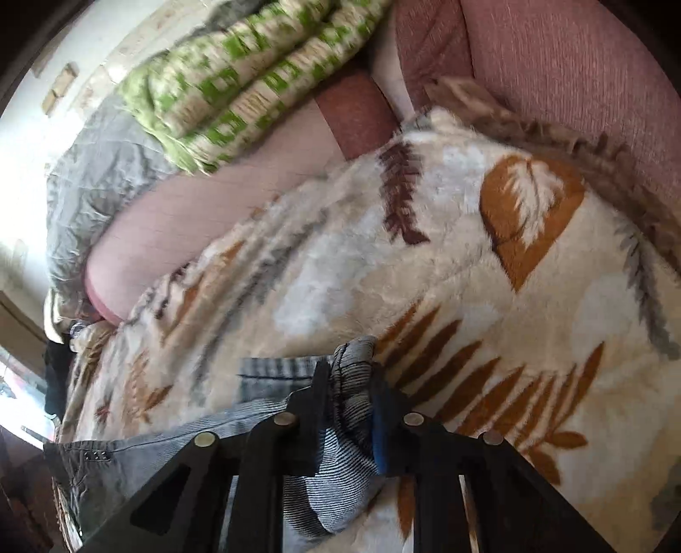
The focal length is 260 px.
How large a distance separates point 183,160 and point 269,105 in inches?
5.35

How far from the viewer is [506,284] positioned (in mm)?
146

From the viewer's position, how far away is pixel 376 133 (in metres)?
0.34

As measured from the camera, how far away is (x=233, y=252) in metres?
0.33

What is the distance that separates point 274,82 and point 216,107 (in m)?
0.08

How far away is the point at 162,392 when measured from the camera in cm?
23.0

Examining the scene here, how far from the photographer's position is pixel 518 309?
13.4cm

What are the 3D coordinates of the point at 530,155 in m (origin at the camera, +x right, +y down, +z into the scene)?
(0.185, -0.144, 0.181)

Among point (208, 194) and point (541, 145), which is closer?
point (541, 145)

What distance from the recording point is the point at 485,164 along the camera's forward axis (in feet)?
0.70

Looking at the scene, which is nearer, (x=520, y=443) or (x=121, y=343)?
(x=520, y=443)

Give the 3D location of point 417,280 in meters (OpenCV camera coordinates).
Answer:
(0.050, -0.013, 0.178)

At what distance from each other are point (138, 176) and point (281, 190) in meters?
0.26

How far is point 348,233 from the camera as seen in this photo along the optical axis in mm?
235

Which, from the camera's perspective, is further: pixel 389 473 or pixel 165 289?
pixel 165 289

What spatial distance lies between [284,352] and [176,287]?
293 mm

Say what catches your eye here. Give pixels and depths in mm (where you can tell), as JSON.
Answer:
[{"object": "blanket", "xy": [468, 264], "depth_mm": 167}, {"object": "red-pink cushion", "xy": [566, 77]}, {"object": "green patterned quilt", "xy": [250, 81]}, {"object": "pants", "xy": [353, 361], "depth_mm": 125}]

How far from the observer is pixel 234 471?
0.06 m
